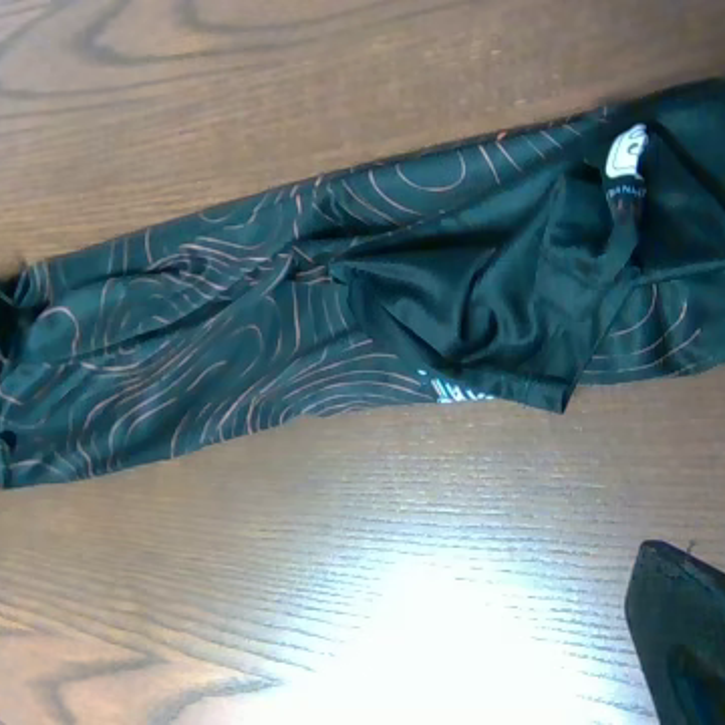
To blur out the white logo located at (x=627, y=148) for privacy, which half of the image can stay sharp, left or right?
left
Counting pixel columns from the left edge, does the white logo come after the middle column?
yes
